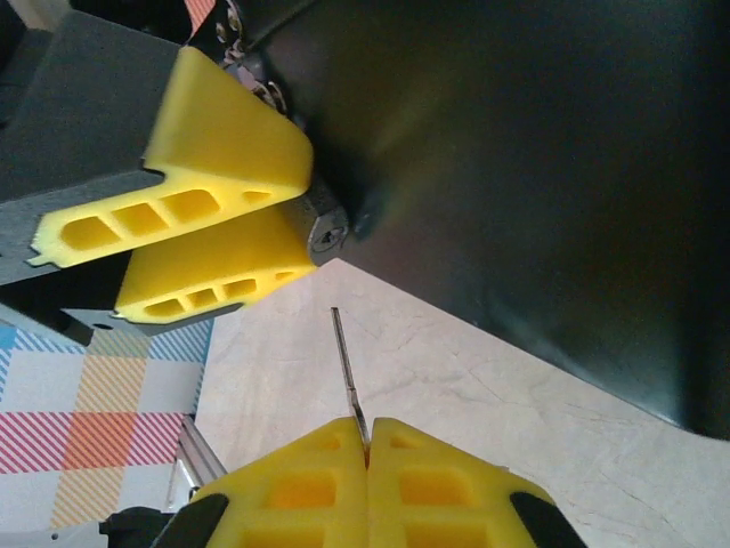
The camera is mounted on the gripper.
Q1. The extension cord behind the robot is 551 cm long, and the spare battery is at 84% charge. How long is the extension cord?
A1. 551 cm

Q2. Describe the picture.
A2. Yellow gripper fingers hold a thin metal piece above a pale marbled surface, with another yellow gripper at the upper left beside a large, dark, shiny object.

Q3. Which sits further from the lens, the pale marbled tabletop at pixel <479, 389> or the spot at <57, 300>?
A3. The pale marbled tabletop at pixel <479, 389>

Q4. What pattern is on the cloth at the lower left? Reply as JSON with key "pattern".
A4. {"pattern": "checkered with striped bands"}

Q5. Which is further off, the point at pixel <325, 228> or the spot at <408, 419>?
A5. The spot at <408, 419>

